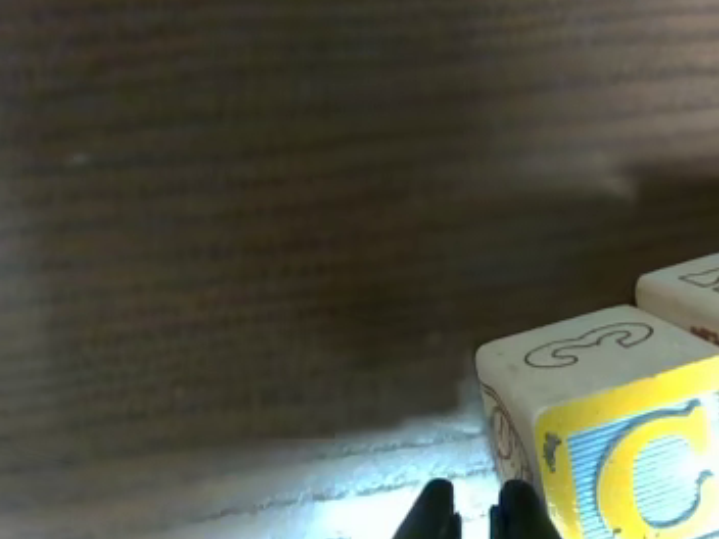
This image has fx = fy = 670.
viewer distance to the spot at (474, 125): 0.104 m
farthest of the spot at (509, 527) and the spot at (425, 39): The spot at (425, 39)
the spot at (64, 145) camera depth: 0.101 m
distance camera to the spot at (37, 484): 0.108 m
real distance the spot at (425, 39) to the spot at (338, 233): 0.033 m
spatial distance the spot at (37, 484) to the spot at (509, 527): 0.073 m
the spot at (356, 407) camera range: 0.110 m
